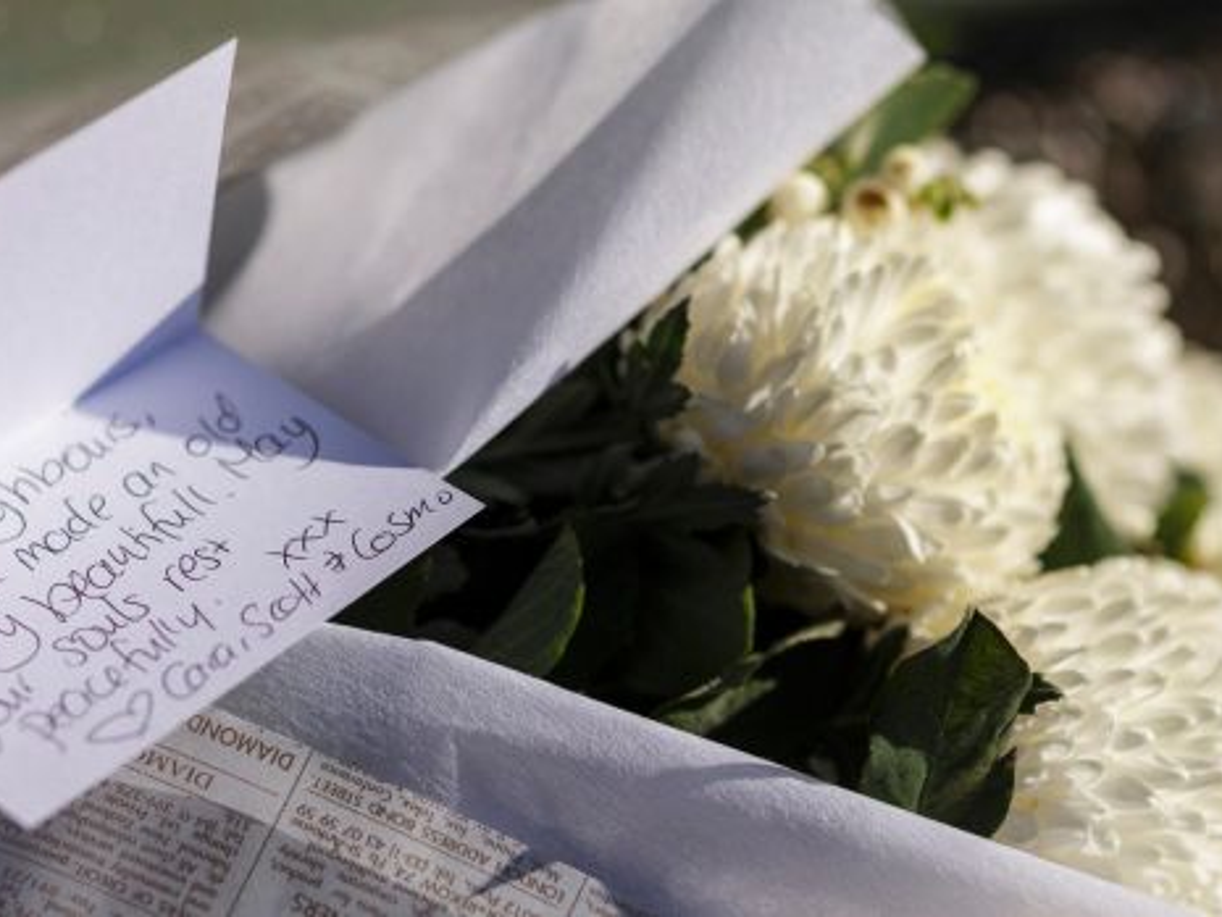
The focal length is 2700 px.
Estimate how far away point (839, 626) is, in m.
0.617
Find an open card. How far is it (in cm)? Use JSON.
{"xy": [56, 471], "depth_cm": 54.7}
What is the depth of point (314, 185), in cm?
69.8
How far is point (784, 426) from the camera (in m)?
0.591
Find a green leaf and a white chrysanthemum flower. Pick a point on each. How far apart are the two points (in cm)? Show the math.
Green leaf: at (950, 729), depth ≈ 53.3 cm
White chrysanthemum flower: at (863, 419), depth ≈ 58.2 cm
Difference in the image plane ≈ 6.3 cm
Depth difference = 58.2 - 53.3 = 4.9 cm
Straight-line distance = sqrt(difference in the image plane^2 + depth difference^2) = sqrt(6.3^2 + 4.9^2) = 8.0 cm
